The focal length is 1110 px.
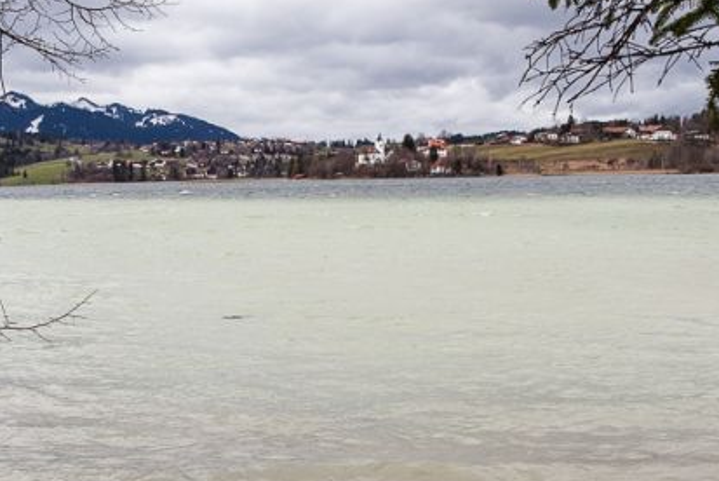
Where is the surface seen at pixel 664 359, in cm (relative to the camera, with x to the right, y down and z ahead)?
(477, 193, 1816)

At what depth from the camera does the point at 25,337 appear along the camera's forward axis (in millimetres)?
19754

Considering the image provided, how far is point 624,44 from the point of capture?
16.6 ft

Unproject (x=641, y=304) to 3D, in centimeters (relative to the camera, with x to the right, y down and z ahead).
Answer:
(634, 151, 2617)

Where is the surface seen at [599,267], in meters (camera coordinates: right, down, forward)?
(7.58, 0.95, 36.76)

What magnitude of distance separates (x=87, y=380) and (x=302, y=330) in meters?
6.46

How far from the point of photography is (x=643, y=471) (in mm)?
11194

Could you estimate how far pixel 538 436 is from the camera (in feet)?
41.5

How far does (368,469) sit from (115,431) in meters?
3.37

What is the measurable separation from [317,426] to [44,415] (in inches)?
137

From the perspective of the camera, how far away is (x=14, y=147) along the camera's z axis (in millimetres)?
7297

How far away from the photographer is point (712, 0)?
195 inches

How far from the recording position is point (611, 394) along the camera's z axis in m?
15.2

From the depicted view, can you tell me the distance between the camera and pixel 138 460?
11289 mm

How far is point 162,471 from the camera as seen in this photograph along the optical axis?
35.6 ft
